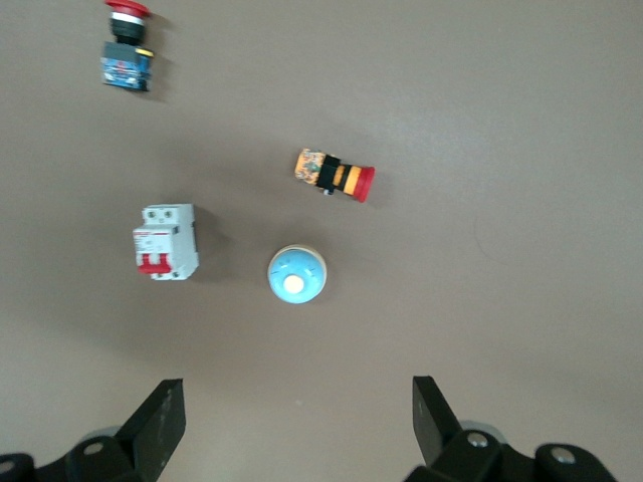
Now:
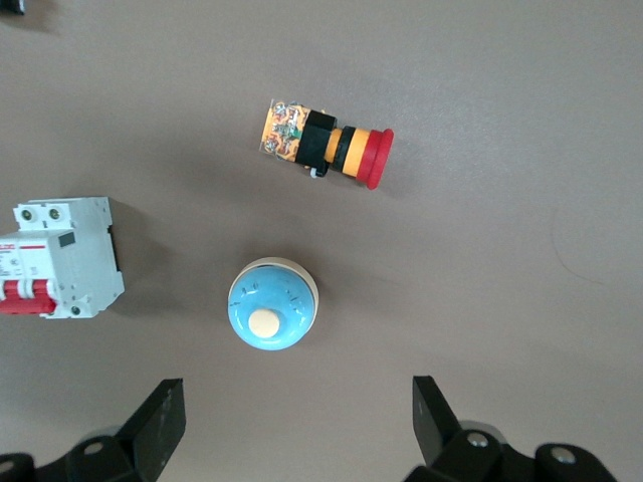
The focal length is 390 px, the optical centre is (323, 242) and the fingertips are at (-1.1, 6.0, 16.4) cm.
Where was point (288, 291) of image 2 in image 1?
[308, 265]
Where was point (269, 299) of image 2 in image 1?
[296, 270]
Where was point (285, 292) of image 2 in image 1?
[307, 265]
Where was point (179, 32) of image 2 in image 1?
[243, 103]
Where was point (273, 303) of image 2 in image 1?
[299, 272]
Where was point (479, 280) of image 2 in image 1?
[429, 261]
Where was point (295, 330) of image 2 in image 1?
[313, 290]
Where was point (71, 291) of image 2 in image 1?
[177, 262]
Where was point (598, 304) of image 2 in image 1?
[505, 278]
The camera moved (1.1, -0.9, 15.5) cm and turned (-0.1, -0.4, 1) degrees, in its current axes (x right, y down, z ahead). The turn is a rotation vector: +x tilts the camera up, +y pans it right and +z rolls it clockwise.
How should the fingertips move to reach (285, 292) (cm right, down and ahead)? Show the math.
Same point in image 1: (307, 265)
Lens distortion: small
With the camera's turn undone = (307, 265) rotated by (0.1, 0.4, -1) degrees = (310, 265)
Disparity in y = 265 - 292 = -27 px
Pixels from centre = 265 - 242 = 23 px
Depth = (focal length * move down - pixels from centre * move ahead) / disparity = (390 * (-0.9) - 23 * 15.5) / (-27) = (-351 - 356.5) / (-27) = -707.5 / (-27) = 26.2 cm
Right of the camera = (x - centre x) * depth / focal length = (285 - 323) * 26.2 / 390 = -2.6 cm
Down from the camera = (y - centre y) * depth / focal length = (292 - 242) * 26.2 / 390 = 3.4 cm
Offset = (right, down, depth) - fingertips = (-2.6, 3.4, 26.2) - (-1.1, 6.0, 16.4) = (-1.5, -2.6, 9.8) cm
If I closed now, would that point be between the fingertips? no
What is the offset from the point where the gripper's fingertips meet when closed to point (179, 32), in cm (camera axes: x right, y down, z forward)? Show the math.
Same point in image 1: (243, 103)
Lens distortion: small
With the camera's turn undone = (243, 103) rotated by (0.1, 0.4, -1) degrees = (243, 104)
Disparity in y = 104 - 32 = 72 px
Pixels from centre = 104 - 242 = -138 px
Depth = (focal length * move down - pixels from centre * move ahead) / disparity = (390 * (-0.9) - (-138) * 15.5) / 72 = (-351 - (-2139)) / 72 = 1788 / 72 = 24.8 cm
Right of the camera: about -9.3 cm
Down from the camera: about -13.5 cm
Offset = (right, down, depth) - fingertips = (-9.3, -13.5, 24.8) - (-1.1, 6.0, 16.4) = (-8.2, -19.5, 8.4) cm
If I closed now, would that point be between the fingertips? no
